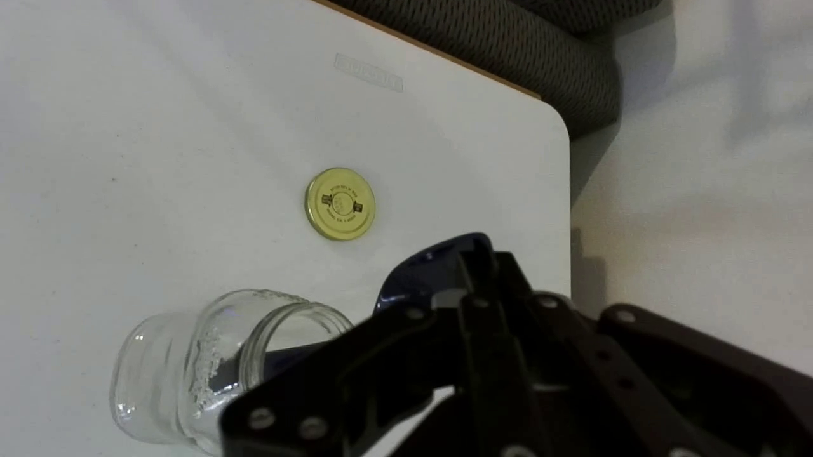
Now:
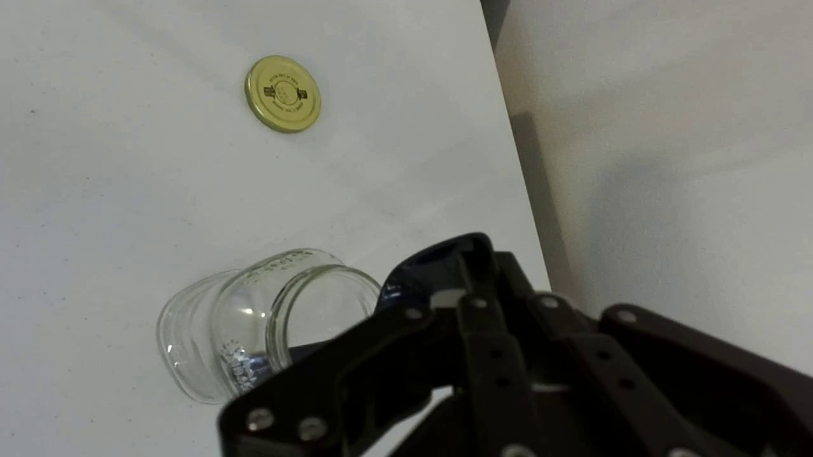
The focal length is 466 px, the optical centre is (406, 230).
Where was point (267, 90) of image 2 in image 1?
[325, 198]
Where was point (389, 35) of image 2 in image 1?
[462, 165]
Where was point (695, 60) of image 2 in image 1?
[793, 261]
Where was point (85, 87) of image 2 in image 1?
[165, 167]
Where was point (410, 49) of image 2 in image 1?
[480, 182]
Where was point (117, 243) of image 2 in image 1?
[138, 310]
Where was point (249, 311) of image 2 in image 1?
hidden
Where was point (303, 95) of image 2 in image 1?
[359, 208]
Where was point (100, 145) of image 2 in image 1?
[158, 219]
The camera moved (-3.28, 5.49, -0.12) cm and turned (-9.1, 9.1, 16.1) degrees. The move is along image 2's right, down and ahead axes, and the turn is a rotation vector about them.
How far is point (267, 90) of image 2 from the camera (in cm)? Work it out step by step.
Same point in image 1: (325, 198)
Lens distortion: small
With the camera's turn undone = (325, 198) rotated by (9.1, -9.1, -16.1) degrees = (227, 156)
Parallax in y = 156 - 90 = 66 px
Pixels from centre = 156 - 230 = -74 px
Depth = (focal length * move down - pixels from centre * move ahead) / parallax = (466 * 5.49 - (-74) * (-0.12)) / 66 = (2558.34 - 8.88) / 66 = 2549.46 / 66 = 38.6 cm
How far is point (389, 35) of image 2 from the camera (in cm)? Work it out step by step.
Same point in image 1: (462, 165)
Lens distortion: small
With the camera's turn undone = (462, 165) rotated by (9.1, -9.1, -16.1) degrees = (358, 85)
Parallax in y = 85 - 35 = 50 px
Pixels from centre = 85 - 230 = -145 px
Depth = (focal length * move down - pixels from centre * move ahead) / parallax = (466 * 5.49 - (-145) * (-0.12)) / 50 = (2558.34 - 17.4) / 50 = 2540.94 / 50 = 50.8 cm
